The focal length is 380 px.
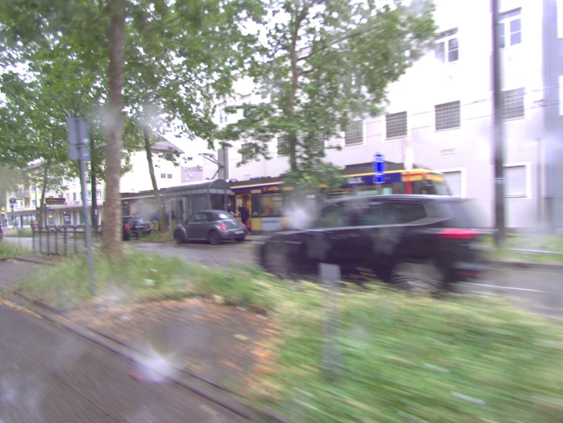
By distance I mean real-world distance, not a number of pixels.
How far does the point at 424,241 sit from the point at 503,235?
104 centimetres

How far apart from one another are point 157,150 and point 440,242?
664 inches

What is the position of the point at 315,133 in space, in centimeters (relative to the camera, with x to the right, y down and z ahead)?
(117, -261, 1319)

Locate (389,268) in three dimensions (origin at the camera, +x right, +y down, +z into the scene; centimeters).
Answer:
(178, 91, 626)

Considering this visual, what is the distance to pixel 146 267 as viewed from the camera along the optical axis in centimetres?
716

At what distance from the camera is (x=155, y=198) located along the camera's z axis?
20.1 m

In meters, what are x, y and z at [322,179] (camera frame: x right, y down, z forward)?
(1.39, -1.07, 13.04)

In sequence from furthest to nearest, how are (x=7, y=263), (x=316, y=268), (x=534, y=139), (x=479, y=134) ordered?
(x=479, y=134) > (x=534, y=139) > (x=7, y=263) > (x=316, y=268)

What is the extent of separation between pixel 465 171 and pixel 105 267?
775 inches

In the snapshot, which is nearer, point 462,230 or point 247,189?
point 462,230

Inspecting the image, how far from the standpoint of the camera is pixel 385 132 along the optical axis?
23906mm

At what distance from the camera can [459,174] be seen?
69.7 feet

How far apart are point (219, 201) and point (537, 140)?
1679 centimetres

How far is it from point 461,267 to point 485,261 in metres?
0.32

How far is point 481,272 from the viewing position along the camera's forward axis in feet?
17.7

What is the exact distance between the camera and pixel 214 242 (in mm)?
16127

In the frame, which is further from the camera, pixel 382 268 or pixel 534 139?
pixel 534 139

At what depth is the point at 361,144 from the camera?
2491 centimetres

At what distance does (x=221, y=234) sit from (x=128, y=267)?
8.75m

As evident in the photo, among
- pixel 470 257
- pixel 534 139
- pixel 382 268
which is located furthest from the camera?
pixel 534 139

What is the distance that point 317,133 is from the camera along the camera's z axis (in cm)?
1308

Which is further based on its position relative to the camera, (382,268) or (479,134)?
(479,134)

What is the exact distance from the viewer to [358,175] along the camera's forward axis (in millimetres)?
16373
